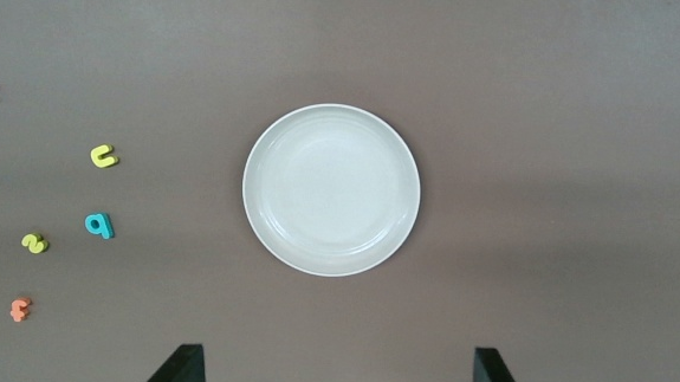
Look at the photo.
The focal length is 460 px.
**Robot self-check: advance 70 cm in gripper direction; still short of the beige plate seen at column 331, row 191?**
no

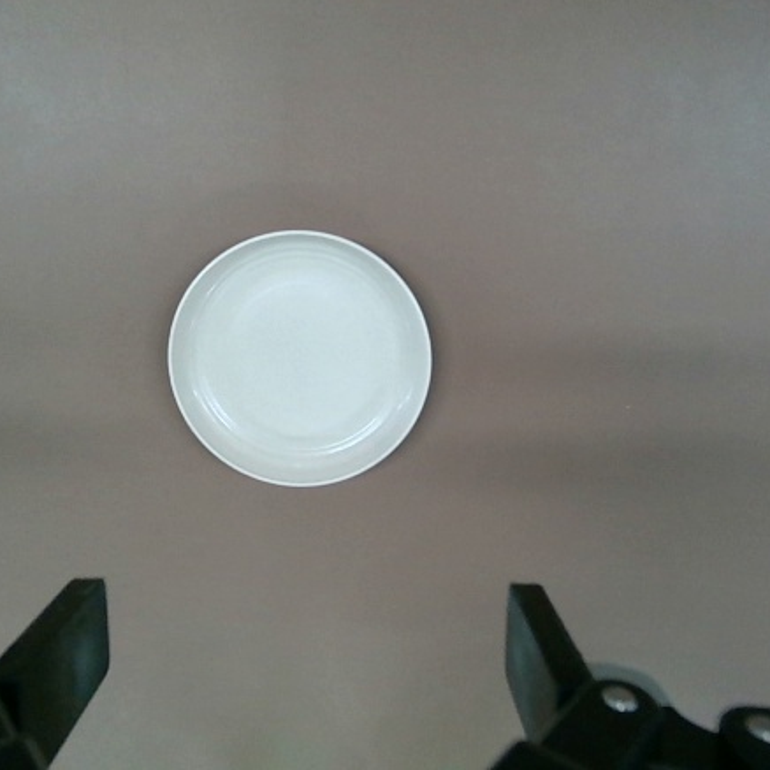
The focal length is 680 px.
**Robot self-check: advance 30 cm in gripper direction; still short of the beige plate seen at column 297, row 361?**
yes

